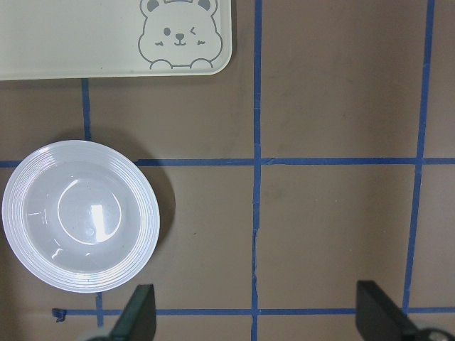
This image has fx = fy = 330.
Q1. Relative to where the hand is now, is the round plate at <81, 214> left or right?
A1. My answer: left.

Q2. camera to the round plate at <81, 214> distance pls
Use mm.
A2. Maybe 489 millimeters.

